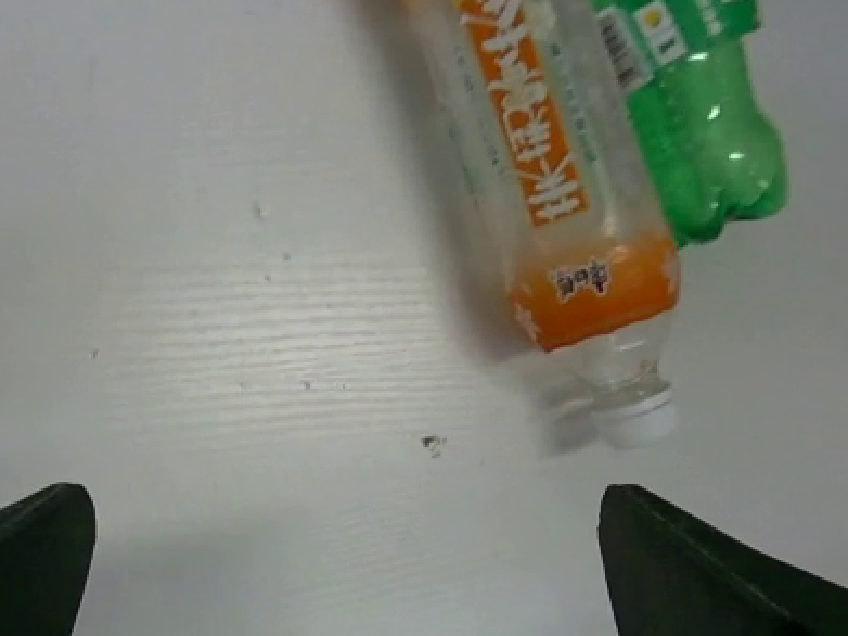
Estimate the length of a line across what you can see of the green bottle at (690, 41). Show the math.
Physical size ≈ 5.7 cm
Edges: (614, 64), (760, 22)
Size in the image = √((760 - 614)² + (64 - 22)²) = 152 px
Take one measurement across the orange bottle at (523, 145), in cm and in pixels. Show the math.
Physical size ≈ 6.1 cm
Edges: (462, 166), (627, 111)
Size in the image = √((627 - 462)² + (166 - 111)²) = 174 px
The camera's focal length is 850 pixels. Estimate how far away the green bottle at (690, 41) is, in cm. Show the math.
Depth = focal length × physical size / size in the image = 850 × 5.7 / 152 = 31.9 cm
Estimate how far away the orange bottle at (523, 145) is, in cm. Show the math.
Depth = focal length × physical size / size in the image = 850 × 6.1 / 174 = 29.8 cm
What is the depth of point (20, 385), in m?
0.278
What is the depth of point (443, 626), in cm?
32.5
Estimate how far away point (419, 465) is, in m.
0.323
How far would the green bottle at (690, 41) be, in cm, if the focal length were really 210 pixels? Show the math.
Depth = focal length × physical size / size in the image = 210 × 5.7 / 152 = 7.9 cm
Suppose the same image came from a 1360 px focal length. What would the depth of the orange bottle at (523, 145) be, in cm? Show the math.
Depth = focal length × physical size / size in the image = 1360 × 6.1 / 174 = 47.7 cm
